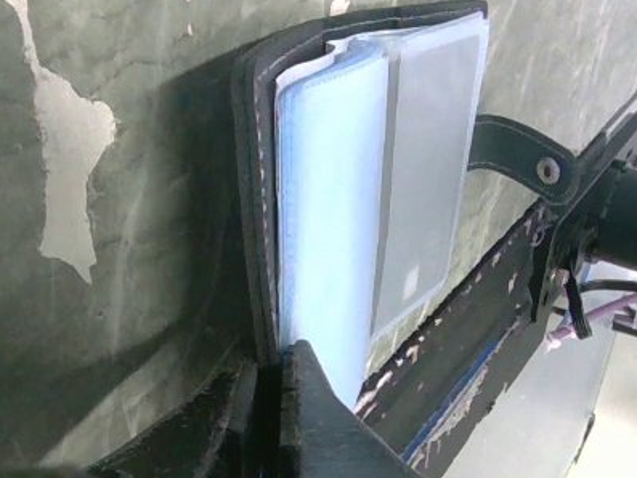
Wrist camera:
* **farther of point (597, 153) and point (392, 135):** point (597, 153)
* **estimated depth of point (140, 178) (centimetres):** 13.3
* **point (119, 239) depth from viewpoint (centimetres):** 13.3
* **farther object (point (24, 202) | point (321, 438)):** point (24, 202)
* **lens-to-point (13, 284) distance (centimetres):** 11.6
